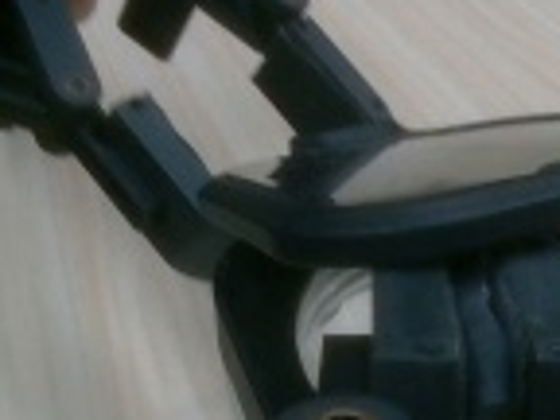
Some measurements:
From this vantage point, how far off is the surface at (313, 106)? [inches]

8.5

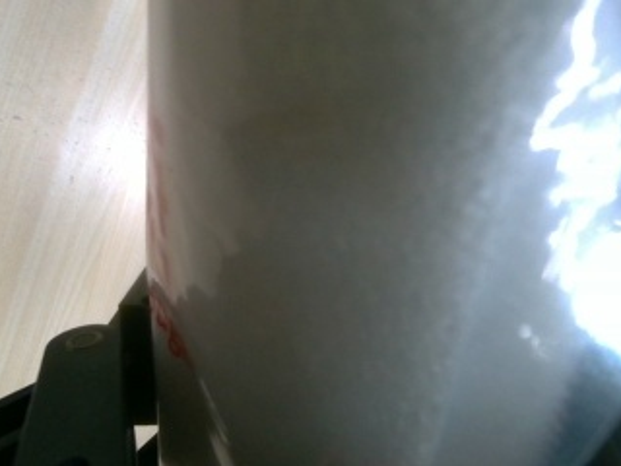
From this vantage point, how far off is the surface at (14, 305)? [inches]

7.9

